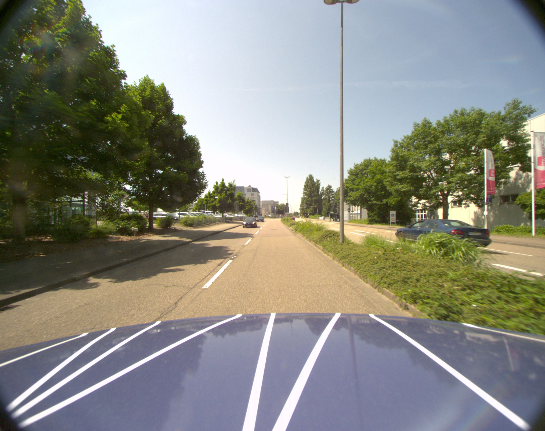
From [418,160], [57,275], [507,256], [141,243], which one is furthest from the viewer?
[418,160]

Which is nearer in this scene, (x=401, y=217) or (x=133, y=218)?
(x=133, y=218)

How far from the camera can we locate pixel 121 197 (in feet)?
46.5

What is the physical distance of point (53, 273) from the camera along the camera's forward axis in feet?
17.9

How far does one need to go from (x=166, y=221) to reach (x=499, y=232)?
66.6 ft

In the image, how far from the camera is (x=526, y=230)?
561 inches

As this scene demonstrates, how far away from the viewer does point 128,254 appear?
8252 mm

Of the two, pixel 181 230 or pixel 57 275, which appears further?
pixel 181 230

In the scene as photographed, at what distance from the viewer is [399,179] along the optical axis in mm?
23795

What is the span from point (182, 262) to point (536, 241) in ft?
64.0

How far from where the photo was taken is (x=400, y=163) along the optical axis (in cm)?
2304

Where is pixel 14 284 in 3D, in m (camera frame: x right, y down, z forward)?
(-6.26, 1.61, 4.62)

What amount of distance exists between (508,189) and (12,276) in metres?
41.4

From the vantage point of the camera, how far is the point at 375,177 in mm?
32171

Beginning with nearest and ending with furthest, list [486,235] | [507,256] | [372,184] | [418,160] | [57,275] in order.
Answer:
[57,275] → [486,235] → [507,256] → [418,160] → [372,184]

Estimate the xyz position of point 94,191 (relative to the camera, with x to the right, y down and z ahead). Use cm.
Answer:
(-681, -100, 727)

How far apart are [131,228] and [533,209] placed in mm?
29476

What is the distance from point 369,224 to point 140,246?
35460 millimetres

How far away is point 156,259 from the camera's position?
25.7 feet

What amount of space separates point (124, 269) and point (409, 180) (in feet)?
107

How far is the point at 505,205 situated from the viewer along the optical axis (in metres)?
24.4

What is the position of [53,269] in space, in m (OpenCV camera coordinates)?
(-6.70, 1.56, 5.83)

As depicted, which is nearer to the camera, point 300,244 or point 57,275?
point 57,275
